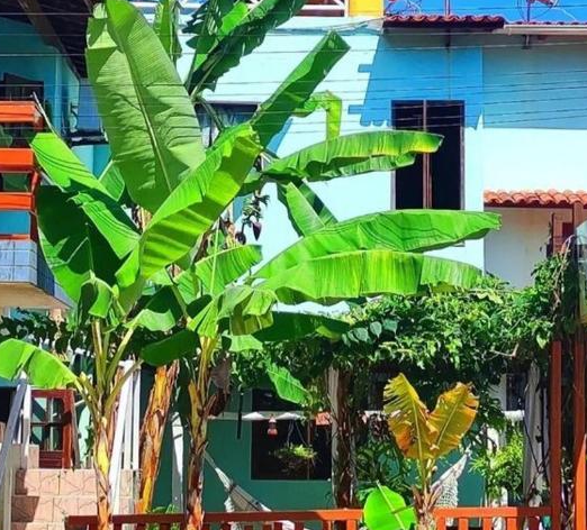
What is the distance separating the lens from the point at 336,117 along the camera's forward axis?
10850 mm

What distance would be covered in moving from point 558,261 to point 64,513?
6.13m

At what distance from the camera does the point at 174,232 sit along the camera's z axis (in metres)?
7.72

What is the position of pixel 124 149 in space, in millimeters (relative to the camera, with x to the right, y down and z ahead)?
(-1120, -763, 8093)

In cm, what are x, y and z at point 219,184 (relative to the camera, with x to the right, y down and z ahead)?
(-45, -49, 751)

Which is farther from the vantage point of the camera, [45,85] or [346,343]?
[45,85]

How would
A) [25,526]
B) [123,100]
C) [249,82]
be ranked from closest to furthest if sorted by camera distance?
1. [123,100]
2. [25,526]
3. [249,82]

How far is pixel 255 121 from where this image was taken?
8.88 m

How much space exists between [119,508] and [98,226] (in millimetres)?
5603

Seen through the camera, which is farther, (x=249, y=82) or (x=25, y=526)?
(x=249, y=82)

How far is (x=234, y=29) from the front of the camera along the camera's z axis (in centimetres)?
1001

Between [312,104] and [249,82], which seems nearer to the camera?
[312,104]

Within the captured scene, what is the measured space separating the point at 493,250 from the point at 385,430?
480 centimetres

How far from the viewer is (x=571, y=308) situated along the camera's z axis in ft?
30.2

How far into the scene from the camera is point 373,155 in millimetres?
8882

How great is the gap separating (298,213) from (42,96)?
18.8ft

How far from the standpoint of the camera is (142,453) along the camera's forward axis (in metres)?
9.12

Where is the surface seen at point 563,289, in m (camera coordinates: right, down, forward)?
(2.07, 0.18, 9.30)

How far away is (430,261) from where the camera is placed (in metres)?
8.06

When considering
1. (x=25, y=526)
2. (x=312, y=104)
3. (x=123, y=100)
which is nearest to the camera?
(x=123, y=100)

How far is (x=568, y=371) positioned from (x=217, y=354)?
297 centimetres

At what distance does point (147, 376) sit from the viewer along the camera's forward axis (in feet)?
49.7

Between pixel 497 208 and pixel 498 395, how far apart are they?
108 inches
